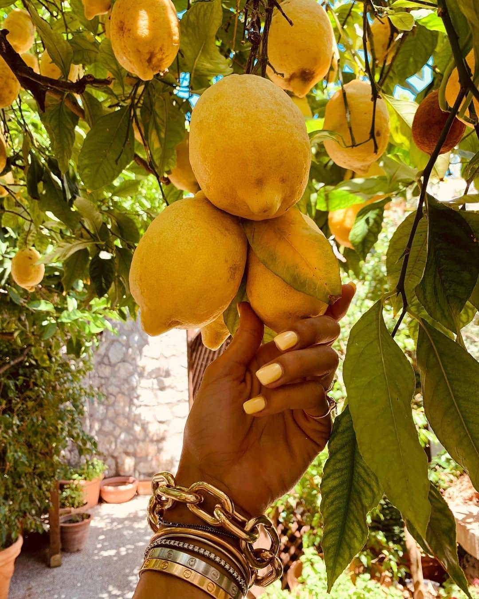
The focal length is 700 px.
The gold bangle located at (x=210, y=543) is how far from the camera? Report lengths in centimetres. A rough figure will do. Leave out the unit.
46
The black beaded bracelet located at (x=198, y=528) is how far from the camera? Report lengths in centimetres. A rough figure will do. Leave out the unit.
46
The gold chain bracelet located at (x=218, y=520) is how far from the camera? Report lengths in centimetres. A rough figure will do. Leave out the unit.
46
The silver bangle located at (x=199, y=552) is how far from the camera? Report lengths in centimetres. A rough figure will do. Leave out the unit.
46
